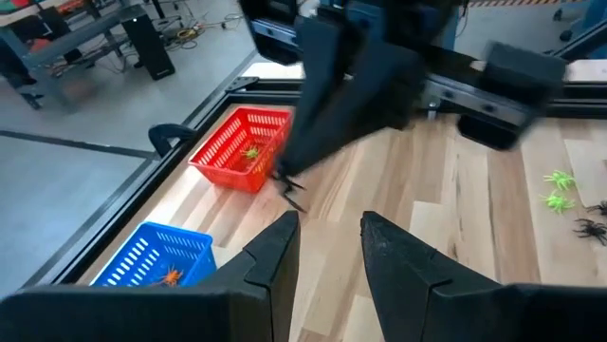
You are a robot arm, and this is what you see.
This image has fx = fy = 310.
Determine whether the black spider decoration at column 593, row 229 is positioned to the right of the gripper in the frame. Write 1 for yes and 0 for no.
1
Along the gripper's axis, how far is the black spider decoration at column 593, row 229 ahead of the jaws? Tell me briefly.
The black spider decoration at column 593, row 229: 7.7 in.
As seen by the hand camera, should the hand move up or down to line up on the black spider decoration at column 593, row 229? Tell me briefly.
Down, toward the black spider decoration at column 593, row 229.
